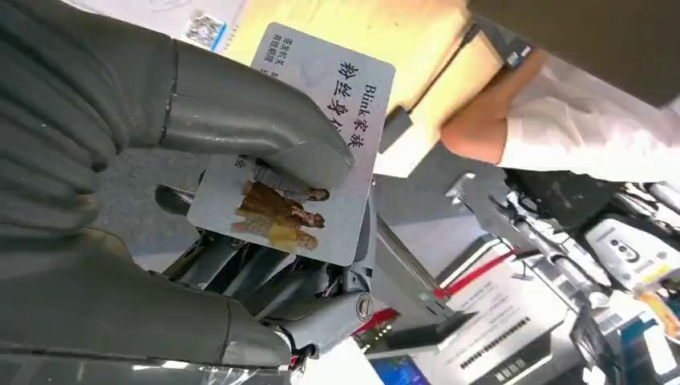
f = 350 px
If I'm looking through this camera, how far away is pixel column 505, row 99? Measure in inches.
28.5 in
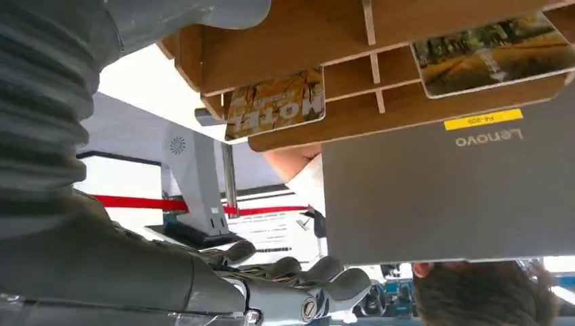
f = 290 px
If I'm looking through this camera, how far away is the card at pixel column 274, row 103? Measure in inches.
6.0 in
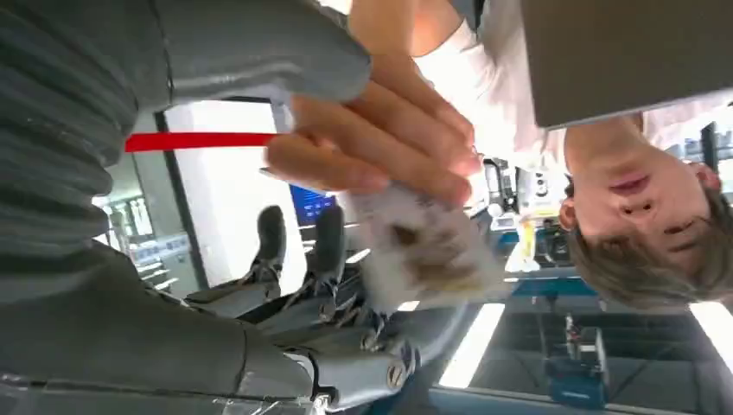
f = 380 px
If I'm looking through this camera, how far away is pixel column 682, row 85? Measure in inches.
7.1 in
